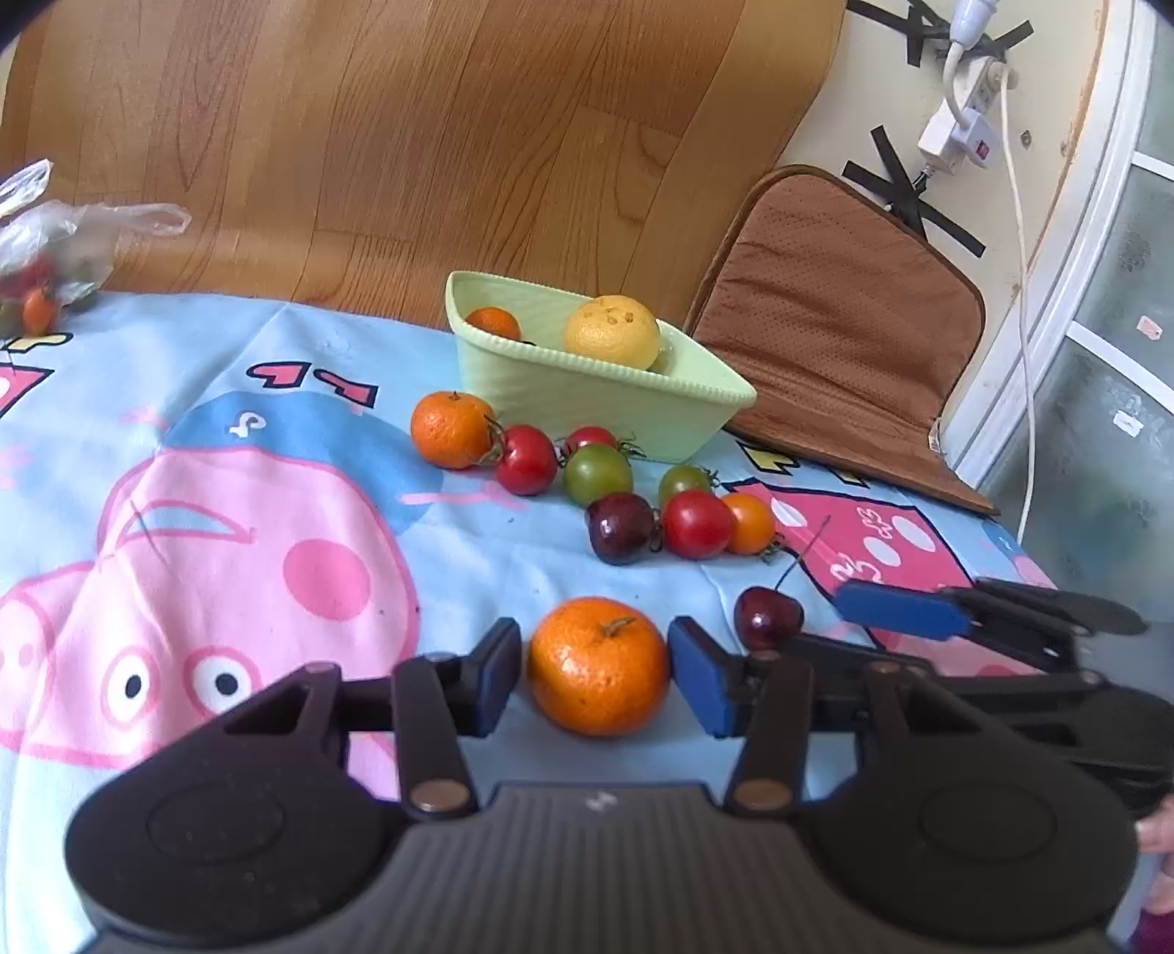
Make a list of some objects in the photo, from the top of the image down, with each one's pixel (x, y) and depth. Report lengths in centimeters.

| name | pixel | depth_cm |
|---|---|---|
| yellow citrus fruit | [619, 329] | 34.3 |
| brown seat cushion | [852, 334] | 49.3 |
| light green plastic basket | [670, 410] | 27.3 |
| red cherry tomato | [582, 437] | 25.8 |
| red cherry tomato | [527, 466] | 22.3 |
| green cherry tomato | [593, 472] | 23.2 |
| green cherry tomato | [679, 478] | 25.2 |
| red cherry tomato | [698, 525] | 22.4 |
| orange cherry tomato | [754, 531] | 24.1 |
| yellow citrus fruit | [597, 666] | 13.5 |

